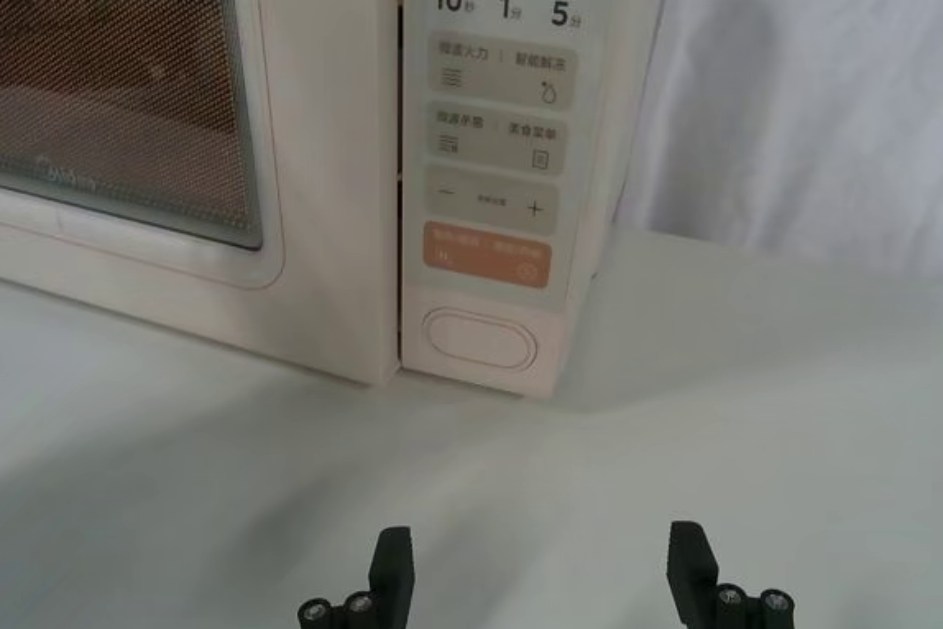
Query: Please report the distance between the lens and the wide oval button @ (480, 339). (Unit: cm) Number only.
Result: 32.0
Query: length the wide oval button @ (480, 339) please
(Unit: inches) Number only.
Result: 2.3
